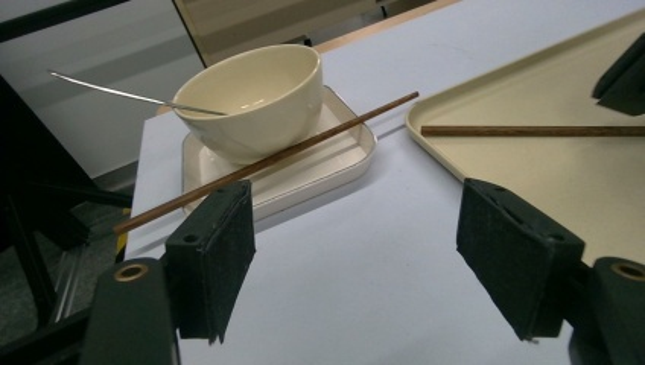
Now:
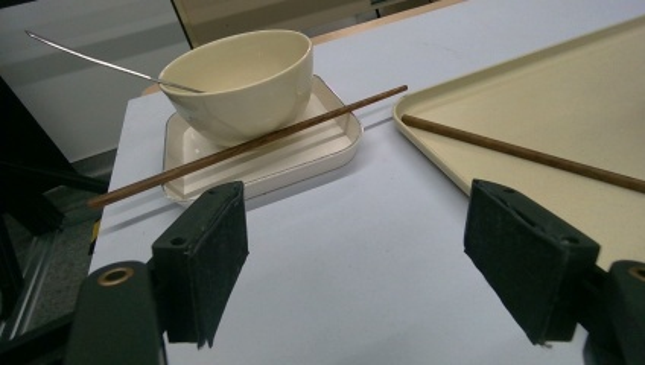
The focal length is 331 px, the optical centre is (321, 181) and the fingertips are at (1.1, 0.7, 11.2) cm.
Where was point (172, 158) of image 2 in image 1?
[191, 179]
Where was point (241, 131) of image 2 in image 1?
[255, 149]
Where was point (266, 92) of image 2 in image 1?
[278, 110]
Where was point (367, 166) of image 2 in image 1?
[382, 177]
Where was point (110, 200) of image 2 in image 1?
[134, 225]
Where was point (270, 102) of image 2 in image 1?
[282, 120]
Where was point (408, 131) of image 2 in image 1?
[421, 139]
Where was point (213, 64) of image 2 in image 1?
[224, 83]
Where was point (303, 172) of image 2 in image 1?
[319, 187]
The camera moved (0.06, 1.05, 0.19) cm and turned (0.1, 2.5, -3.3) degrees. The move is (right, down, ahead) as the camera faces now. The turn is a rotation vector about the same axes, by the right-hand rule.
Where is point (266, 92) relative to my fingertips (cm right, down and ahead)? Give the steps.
Same point in image 1: (278, 110)
Lens distortion: small, but the point shifts too little to triangulate reliably
Depth ≈ 21.9 cm
Right of the camera = (x - centre x) * depth / focal length = (266 - 321) * 21.9 / 331 = -3.6 cm
Down from the camera = (y - centre y) * depth / focal length = (92 - 181) * 21.9 / 331 = -5.9 cm
Offset = (right, down, depth) - fingertips = (-3.6, -5.9, 21.9) - (1.1, 0.7, 11.2) = (-4.7, -6.6, 10.7) cm
Between the fingers? no
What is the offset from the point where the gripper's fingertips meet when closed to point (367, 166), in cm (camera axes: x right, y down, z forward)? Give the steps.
Same point in image 1: (382, 177)
Lens distortion: small
Corrected for the turn = (382, 177) rotated by (-0.1, -2.5, 3.3) degrees = (367, 181)
Shift in y = 181 - 166 = 15 px
Pixels from centre = 181 - 181 = 0 px
Depth = (focal length * move down - pixels from centre * move ahead) / shift = (331 * 1.05 - 0 * 0.19) / 15 = (347.55 - 0) / 15 = 347.55 / 15 = 23.2 cm
Right of the camera = (x - centre x) * depth / focal length = (367 - 321) * 23.2 / 331 = 3.2 cm
Down from the camera = (y - centre y) * depth / focal length = (166 - 181) * 23.2 / 331 = -1.1 cm
Offset = (right, down, depth) - fingertips = (3.2, -1.1, 23.2) - (1.1, 0.7, 11.2) = (2.1, -1.8, 12.0) cm
Between the fingers? no
